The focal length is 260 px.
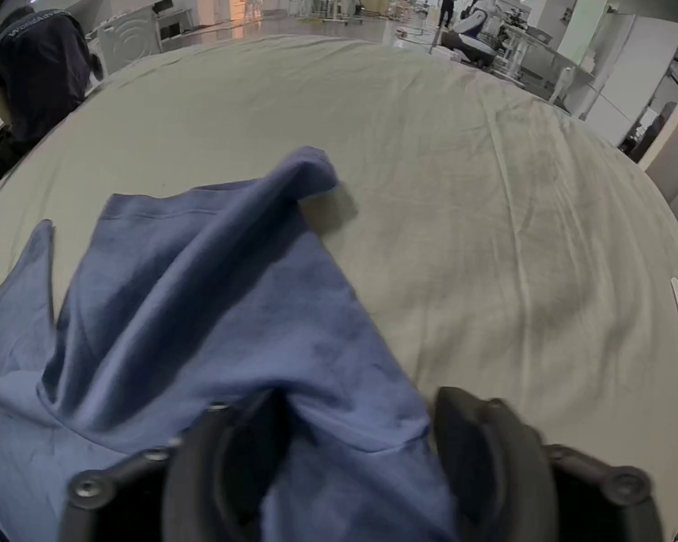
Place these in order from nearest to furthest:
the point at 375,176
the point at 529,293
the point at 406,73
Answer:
the point at 529,293 → the point at 375,176 → the point at 406,73

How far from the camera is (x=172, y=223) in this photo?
0.410 feet

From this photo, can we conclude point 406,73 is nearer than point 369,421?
No

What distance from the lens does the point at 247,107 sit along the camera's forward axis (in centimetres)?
21.7

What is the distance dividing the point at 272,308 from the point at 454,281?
0.092m

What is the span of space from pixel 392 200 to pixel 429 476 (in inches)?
5.86

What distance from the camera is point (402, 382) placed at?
98 millimetres

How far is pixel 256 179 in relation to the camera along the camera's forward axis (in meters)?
0.157

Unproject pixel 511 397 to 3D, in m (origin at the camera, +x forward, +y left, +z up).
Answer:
(0.095, -0.083, -0.061)

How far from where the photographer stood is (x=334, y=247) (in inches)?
5.26

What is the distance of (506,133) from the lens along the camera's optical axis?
0.228 metres

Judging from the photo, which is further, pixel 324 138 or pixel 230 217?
pixel 324 138

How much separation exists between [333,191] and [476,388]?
0.135m

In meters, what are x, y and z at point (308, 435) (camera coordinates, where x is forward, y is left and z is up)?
(0.094, 0.014, -0.069)

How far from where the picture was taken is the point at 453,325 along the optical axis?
0.374ft

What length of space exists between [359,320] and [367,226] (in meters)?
0.056

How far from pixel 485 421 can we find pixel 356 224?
114mm

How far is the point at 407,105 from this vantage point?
0.233 meters

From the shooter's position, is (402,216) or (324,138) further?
(324,138)

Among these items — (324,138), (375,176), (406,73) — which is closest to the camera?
(375,176)

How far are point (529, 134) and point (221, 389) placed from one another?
0.400 meters

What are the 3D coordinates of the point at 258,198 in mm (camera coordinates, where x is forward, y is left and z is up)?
(116, 38, 35)

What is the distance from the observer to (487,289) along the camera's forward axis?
0.124 m
